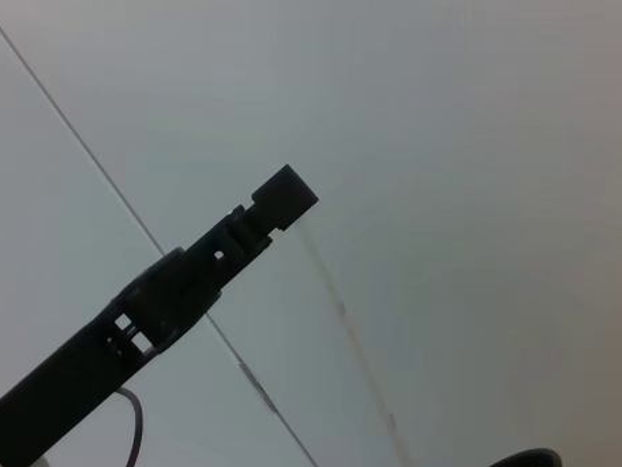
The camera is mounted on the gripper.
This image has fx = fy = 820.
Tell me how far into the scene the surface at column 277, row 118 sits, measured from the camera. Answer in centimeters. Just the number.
55.2

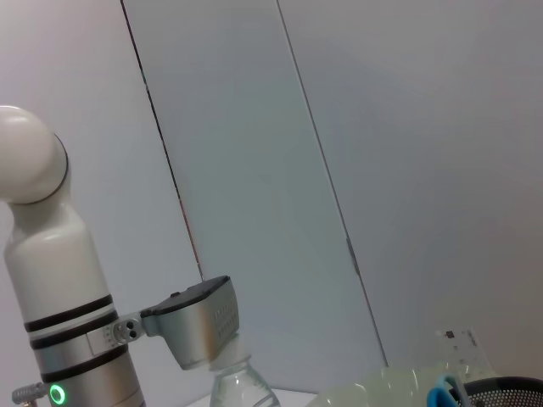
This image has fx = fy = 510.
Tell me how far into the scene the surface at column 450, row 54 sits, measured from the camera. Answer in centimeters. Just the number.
48.4

